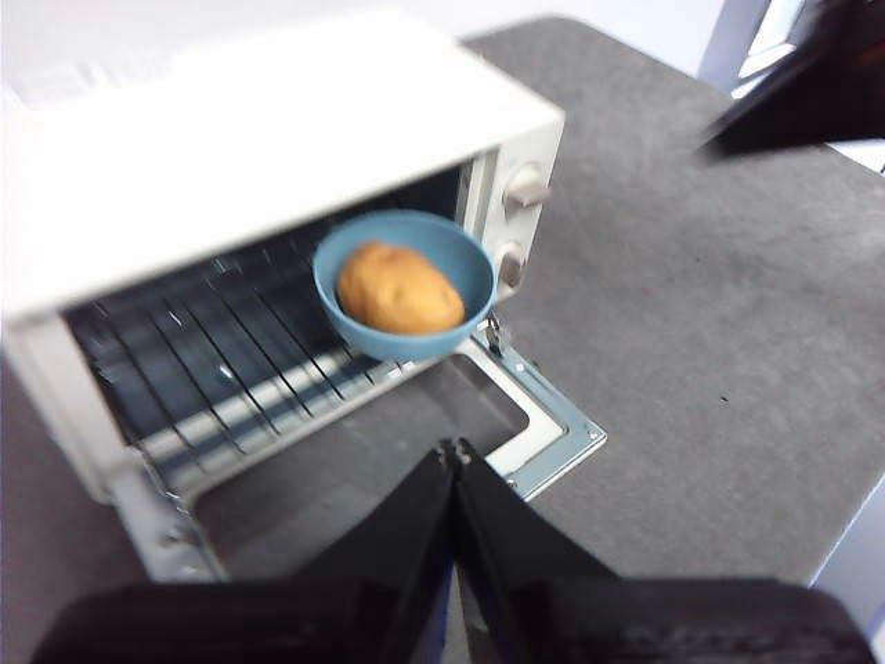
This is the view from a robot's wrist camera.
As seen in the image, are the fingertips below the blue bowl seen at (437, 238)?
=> Yes.
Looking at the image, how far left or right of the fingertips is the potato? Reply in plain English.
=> My estimate is 3.8 cm left.
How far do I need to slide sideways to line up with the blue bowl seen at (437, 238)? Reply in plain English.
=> 1.2 cm left, more or less.
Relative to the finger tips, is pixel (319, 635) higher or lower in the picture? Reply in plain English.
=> In the picture, pixel (319, 635) appears lower than the finger tips.
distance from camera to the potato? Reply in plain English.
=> Close to 40.7 cm.
